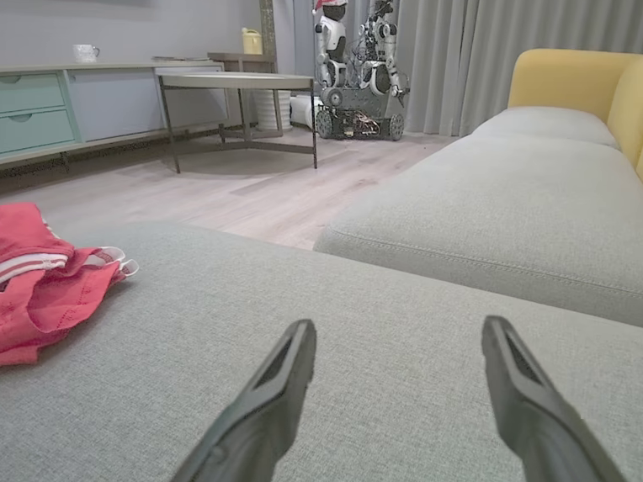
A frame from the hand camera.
Can you estimate how far the point at x=424, y=55 is from the point at x=579, y=225?
[A] 6673 mm [B] 3331 mm
[B]
What's the length of the vector from the point at x=587, y=339 to the point at x=34, y=149?
[A] 7818 mm [B] 4259 mm [C] 2320 mm
[C]
Distance of the point at x=143, y=350 from the lens?
[A] 299 mm [B] 614 mm
[A]
